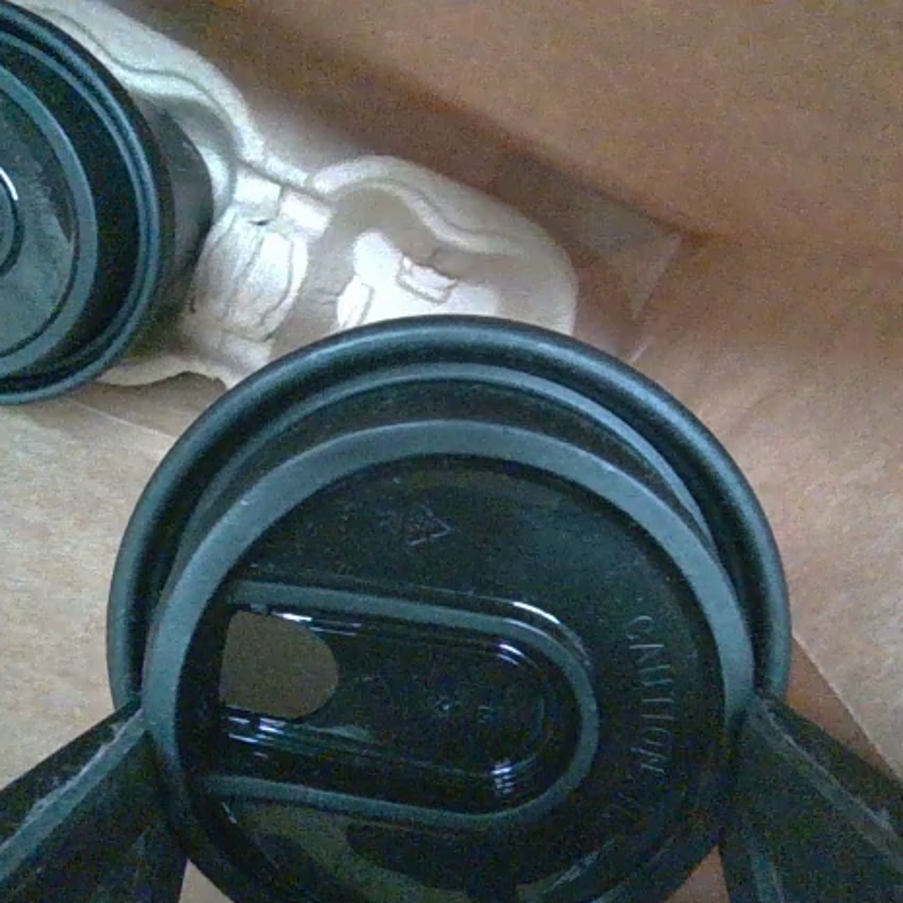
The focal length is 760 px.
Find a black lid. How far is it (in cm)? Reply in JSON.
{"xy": [527, 558], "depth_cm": 8.7}
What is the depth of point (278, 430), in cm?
9.4
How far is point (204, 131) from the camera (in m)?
0.201
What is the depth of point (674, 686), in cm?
8.9
